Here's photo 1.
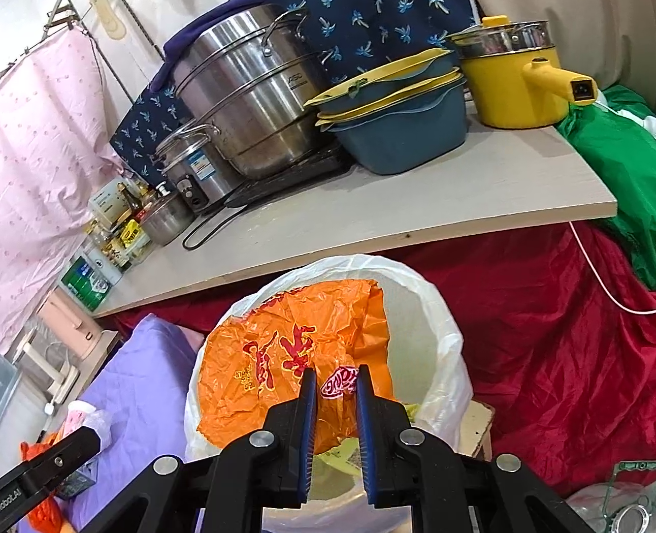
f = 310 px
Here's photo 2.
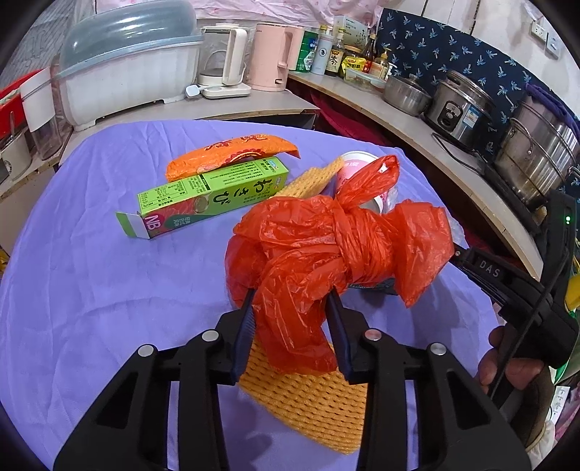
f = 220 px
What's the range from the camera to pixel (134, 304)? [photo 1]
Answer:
Roughly 0.650 m.
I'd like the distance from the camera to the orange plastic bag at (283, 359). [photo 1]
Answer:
The camera is 0.142 m from the orange plastic bag at (283, 359).
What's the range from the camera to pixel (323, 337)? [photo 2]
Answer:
Pixel (323, 337) sits about 0.103 m away.
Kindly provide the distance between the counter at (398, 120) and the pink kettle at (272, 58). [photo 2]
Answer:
Roughly 0.427 m.
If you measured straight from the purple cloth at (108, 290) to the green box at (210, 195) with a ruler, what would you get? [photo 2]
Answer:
My estimate is 0.122 m.
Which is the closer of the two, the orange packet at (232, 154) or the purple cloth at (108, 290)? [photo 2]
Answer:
It looks like the purple cloth is nearer.
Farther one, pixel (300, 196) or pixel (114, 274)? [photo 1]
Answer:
pixel (114, 274)
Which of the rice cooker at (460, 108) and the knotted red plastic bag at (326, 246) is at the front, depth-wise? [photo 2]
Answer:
It's the knotted red plastic bag.
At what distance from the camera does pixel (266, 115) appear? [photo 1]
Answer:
0.504 m from the camera.
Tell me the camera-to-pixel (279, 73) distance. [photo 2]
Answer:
The depth is 0.576 m.
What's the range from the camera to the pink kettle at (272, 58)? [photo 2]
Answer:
Approximately 0.526 m.
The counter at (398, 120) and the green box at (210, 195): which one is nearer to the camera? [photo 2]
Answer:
The nearer one is the green box.
